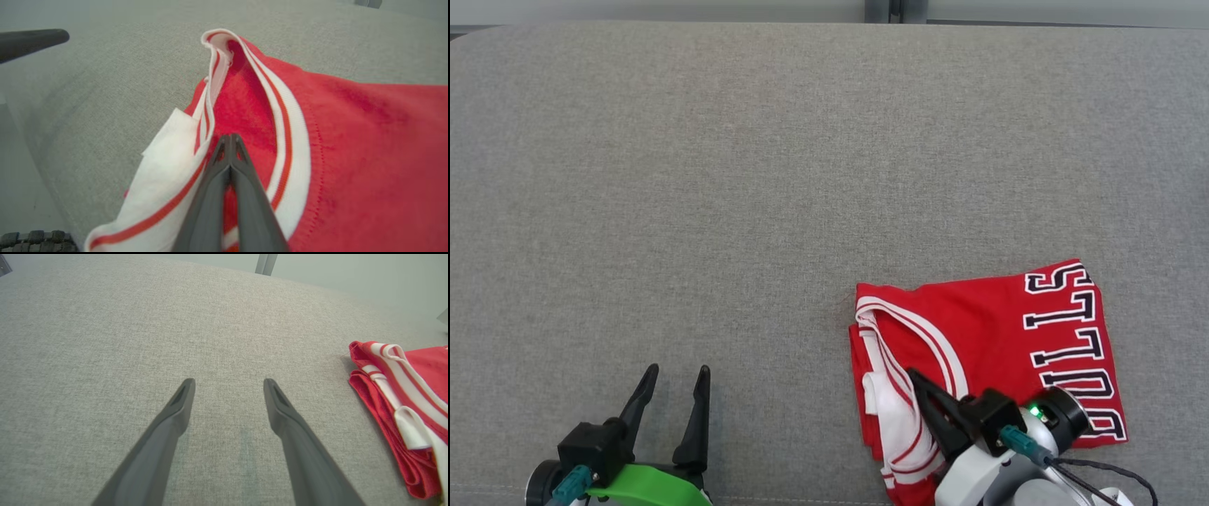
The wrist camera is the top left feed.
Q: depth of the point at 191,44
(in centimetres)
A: That's 21.3cm.
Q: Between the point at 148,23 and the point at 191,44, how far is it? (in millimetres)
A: Somewhere around 123mm.
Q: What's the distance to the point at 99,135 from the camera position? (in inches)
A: 6.0in, roughly.
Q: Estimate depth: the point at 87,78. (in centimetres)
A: Close to 20.6cm.
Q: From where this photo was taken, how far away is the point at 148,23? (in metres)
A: Estimated at 0.276m.
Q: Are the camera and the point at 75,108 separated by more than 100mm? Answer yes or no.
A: Yes.
